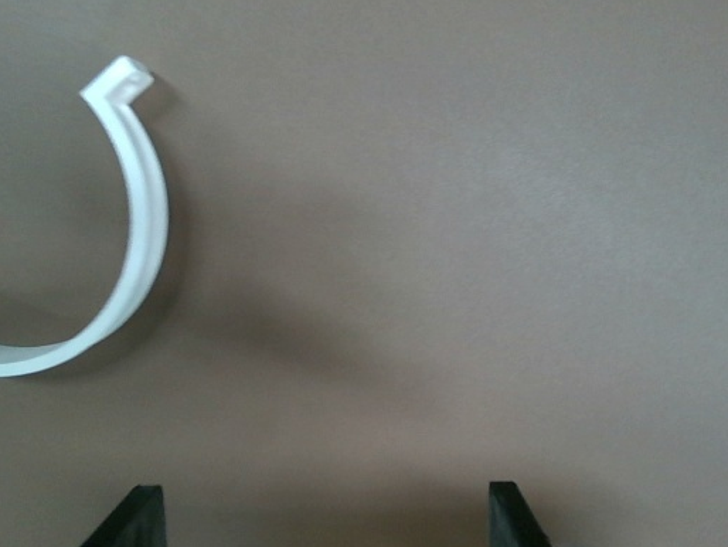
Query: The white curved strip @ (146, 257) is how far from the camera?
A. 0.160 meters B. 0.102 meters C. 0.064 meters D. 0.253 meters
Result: D. 0.253 meters
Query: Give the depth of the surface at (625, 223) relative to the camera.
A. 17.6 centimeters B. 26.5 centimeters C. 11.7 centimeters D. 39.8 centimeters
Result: B. 26.5 centimeters
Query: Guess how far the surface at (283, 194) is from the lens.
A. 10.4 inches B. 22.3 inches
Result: A. 10.4 inches
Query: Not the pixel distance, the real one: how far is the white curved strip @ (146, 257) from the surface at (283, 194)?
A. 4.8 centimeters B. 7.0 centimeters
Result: B. 7.0 centimeters
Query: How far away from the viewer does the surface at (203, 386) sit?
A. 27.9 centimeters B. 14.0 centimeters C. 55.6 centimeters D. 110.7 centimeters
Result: A. 27.9 centimeters
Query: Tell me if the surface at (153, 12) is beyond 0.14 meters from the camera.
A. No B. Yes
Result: B. Yes
